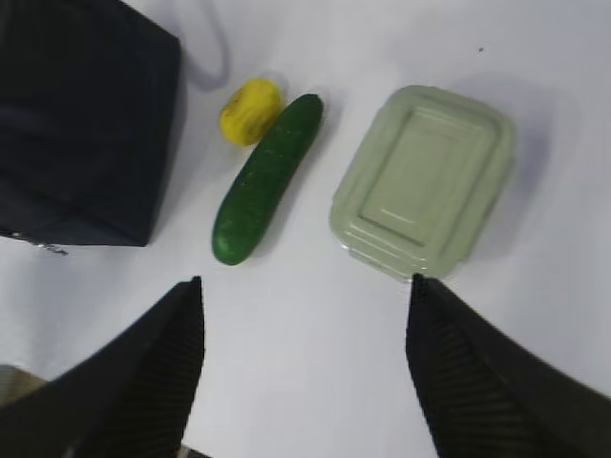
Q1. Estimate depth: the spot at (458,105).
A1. Roughly 34.8 cm

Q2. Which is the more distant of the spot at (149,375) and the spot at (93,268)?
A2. The spot at (93,268)

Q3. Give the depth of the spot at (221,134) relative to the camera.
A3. Roughly 47.6 cm

